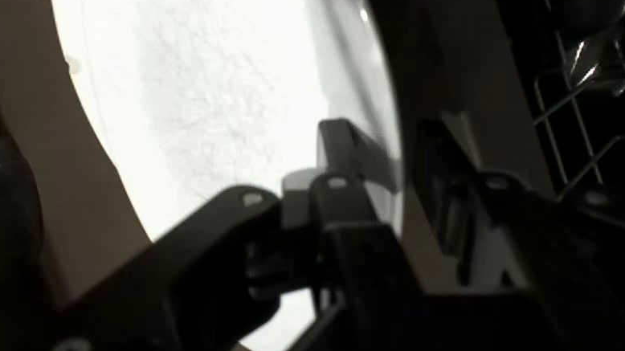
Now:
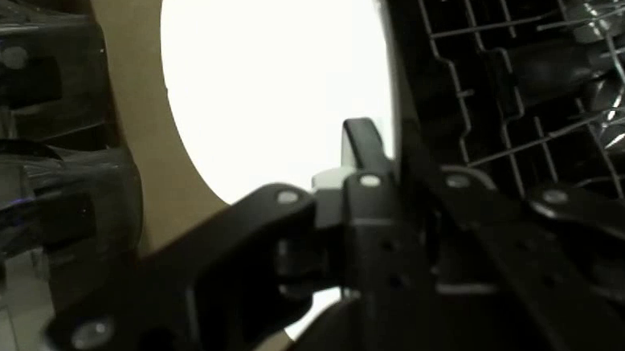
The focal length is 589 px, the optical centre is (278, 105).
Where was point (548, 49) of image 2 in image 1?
out of view
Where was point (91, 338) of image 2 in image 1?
on the gripper
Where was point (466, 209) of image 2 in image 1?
on the gripper
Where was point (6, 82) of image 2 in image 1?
out of view
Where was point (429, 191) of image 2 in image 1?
on the gripper
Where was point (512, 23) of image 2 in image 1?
out of view
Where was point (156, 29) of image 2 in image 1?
out of view
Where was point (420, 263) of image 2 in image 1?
on the gripper
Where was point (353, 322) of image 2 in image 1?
on the gripper
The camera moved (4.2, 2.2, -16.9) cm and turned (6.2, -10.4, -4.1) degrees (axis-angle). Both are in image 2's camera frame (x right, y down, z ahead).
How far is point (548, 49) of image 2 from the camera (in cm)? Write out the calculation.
In image 1: out of view, so can't triangulate
Depth ≈ 54.4 cm
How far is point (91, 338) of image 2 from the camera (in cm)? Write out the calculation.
In image 1: it moves with the camera, so can't triangulate
Depth ≈ 8.4 cm
